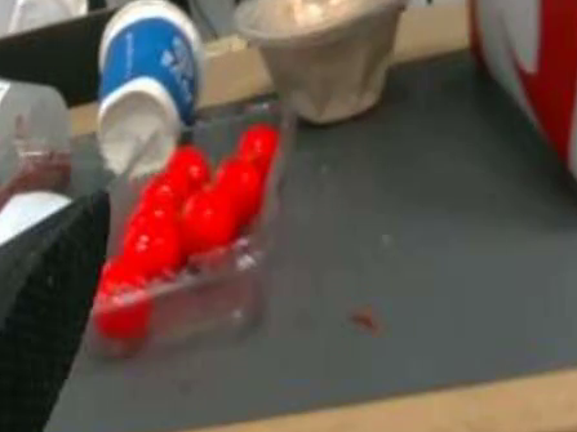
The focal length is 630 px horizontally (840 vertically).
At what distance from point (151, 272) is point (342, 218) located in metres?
0.10

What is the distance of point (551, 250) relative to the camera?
0.27 m

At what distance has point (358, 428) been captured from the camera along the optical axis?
0.21 meters

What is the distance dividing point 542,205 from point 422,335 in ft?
0.32

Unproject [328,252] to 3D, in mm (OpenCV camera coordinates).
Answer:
(20, 13, 315)

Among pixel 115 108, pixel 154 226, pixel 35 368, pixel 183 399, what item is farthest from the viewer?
pixel 115 108

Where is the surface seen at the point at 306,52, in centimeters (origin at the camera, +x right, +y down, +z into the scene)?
(1.3, -8.5, 43.4)

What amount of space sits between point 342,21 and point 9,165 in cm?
28.3

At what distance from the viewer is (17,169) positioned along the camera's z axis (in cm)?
46.9

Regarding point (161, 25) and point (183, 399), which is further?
point (161, 25)

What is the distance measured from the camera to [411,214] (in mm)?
326

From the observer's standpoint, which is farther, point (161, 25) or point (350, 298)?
point (161, 25)

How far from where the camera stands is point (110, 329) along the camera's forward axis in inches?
10.95

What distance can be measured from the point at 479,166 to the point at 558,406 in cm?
17.2

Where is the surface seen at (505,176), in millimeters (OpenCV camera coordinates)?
(117, -16, 334)

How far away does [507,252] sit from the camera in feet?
0.90

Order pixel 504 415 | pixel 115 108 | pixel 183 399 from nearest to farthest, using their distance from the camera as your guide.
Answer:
pixel 504 415 < pixel 183 399 < pixel 115 108

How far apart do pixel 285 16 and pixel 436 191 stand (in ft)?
0.91

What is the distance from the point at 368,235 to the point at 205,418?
120 millimetres

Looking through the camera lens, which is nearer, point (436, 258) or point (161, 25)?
point (436, 258)

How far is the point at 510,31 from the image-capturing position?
14.03 inches

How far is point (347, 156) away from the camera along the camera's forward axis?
16.30 inches

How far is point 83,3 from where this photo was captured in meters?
0.78
